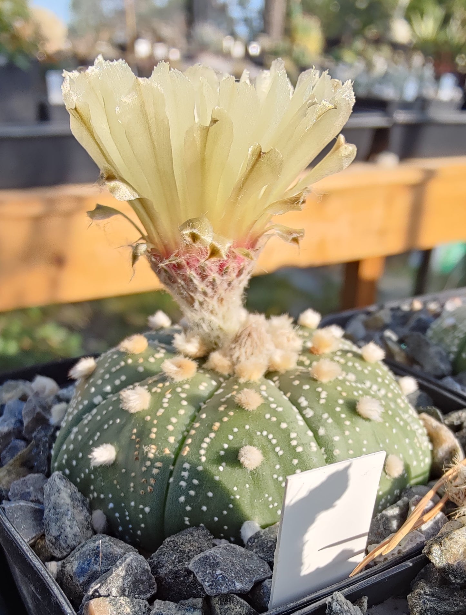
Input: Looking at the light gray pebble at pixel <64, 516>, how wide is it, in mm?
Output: I'd estimate 10 mm.
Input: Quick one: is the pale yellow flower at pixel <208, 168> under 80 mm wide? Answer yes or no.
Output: yes
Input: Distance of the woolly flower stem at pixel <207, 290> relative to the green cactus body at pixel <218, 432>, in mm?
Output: roughly 32 mm
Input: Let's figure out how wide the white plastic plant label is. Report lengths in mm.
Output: Roughly 19 mm.
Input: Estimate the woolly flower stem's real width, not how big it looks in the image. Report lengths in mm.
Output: Somewhere near 20 mm.
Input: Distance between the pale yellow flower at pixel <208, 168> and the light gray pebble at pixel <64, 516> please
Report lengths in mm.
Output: About 83 mm apart.
